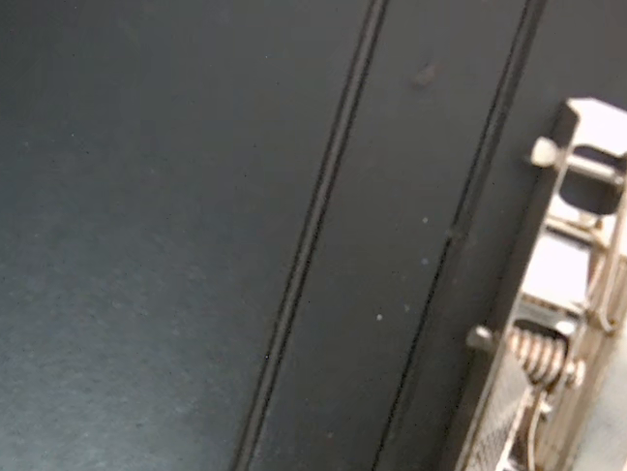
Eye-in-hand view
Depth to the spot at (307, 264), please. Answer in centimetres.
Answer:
I'd estimate 9 centimetres.
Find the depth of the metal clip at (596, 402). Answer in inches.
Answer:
Somewhere near 3 inches.
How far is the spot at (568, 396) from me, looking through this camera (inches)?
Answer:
Approximately 3 inches.
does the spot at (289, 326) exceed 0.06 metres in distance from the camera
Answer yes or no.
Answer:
Yes
